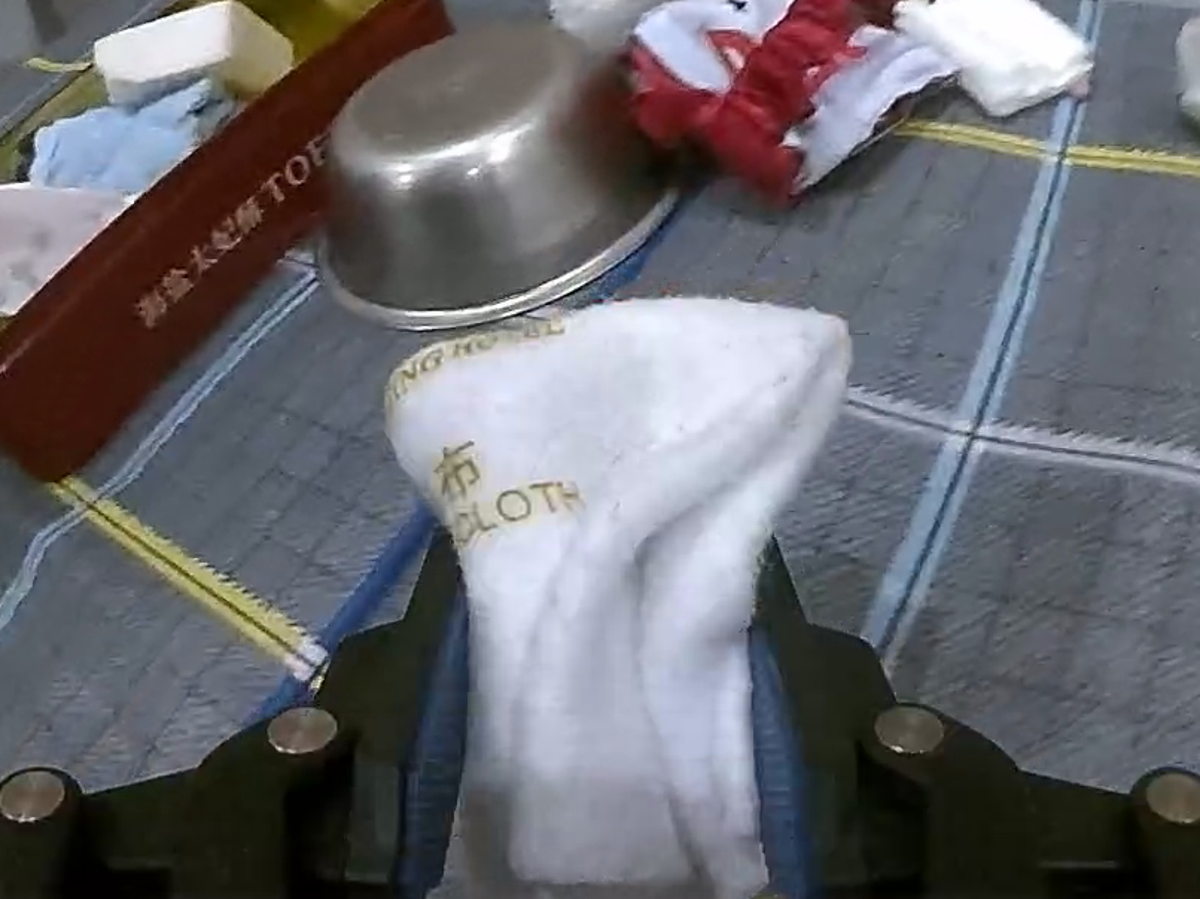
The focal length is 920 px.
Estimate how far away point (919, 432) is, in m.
0.189
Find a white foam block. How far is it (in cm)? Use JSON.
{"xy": [218, 39], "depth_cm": 33.4}
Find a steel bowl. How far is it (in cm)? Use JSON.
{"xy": [490, 167], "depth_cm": 24.5}
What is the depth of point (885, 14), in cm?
29.4
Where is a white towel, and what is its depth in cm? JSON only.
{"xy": [614, 463], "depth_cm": 10.4}
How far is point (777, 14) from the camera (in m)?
0.290
